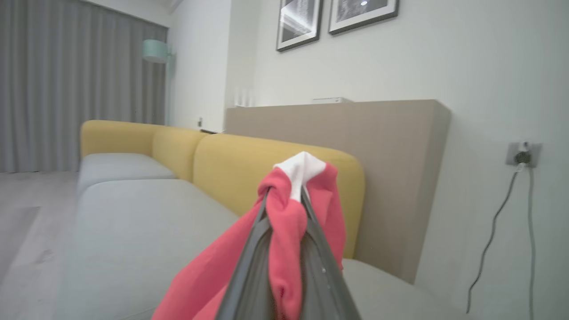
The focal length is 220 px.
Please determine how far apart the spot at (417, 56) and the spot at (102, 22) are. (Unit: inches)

Somewhere around 135.3 in.

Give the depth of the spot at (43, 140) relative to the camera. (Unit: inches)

91.6 in or so.

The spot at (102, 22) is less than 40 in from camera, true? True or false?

false

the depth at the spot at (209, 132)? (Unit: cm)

Its depth is about 168.4 cm.

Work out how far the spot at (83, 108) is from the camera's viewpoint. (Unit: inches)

99.4 in, roughly.

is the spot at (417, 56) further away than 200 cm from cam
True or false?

false

